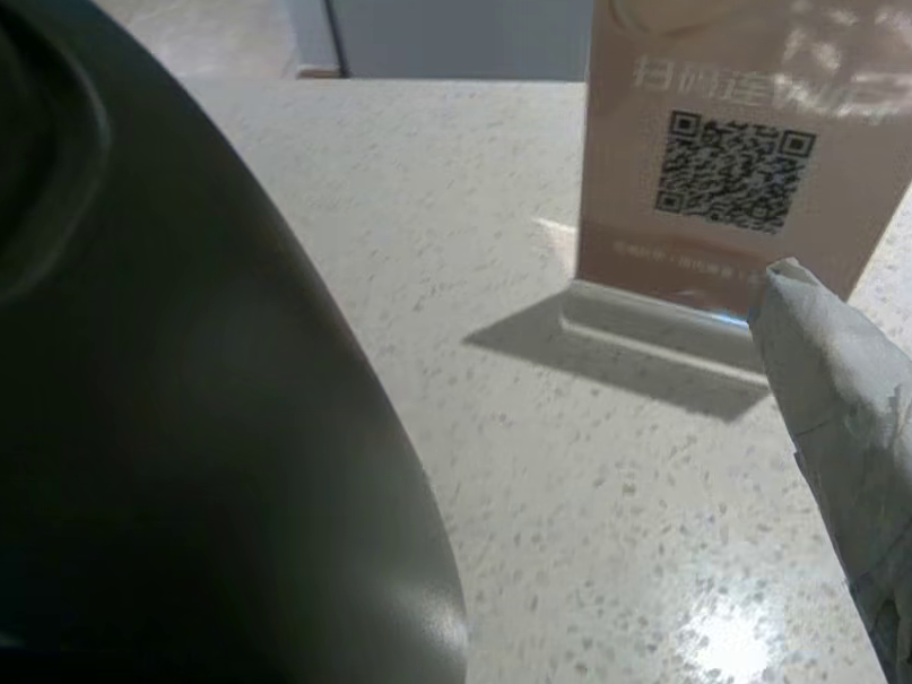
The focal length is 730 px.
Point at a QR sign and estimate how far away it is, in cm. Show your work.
Position in the image: (731, 173)
Opposite edges: (663, 159), (798, 185)
Size in the image = √((798 - 663)² + (185 - 159)²) = 137 px
True size ≈ 4.2 cm
Depth = focal length × true size / size in the image = 730 × 4.2 / 137 = 22.4 cm
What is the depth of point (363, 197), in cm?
36.3
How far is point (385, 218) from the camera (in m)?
0.351
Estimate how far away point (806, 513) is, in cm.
24.0
